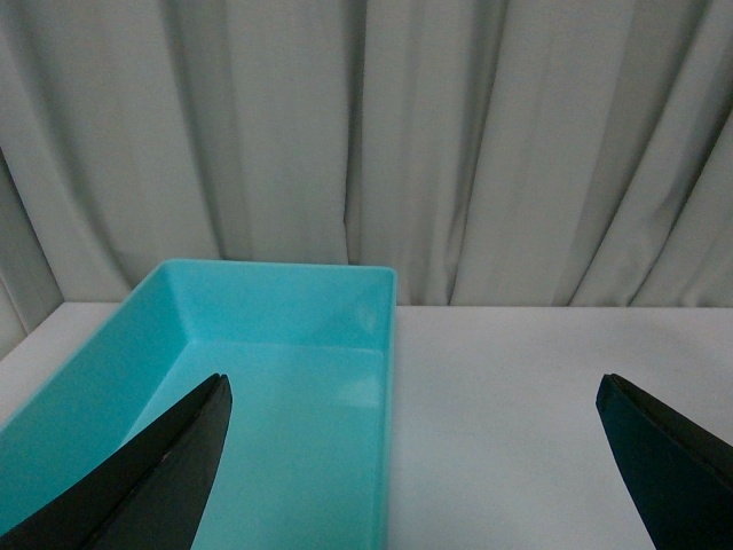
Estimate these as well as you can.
Q1. depth from camera for the point at column 123, row 242
A1. About 529 millimeters.

Q2. depth from camera for the turquoise bin at column 171, row 378
A2. About 462 millimeters.

Q3. depth from camera for the point at column 416, row 287
A3. About 563 millimeters.

Q4. depth from camera for the point at column 217, row 128
A4. About 452 millimeters.

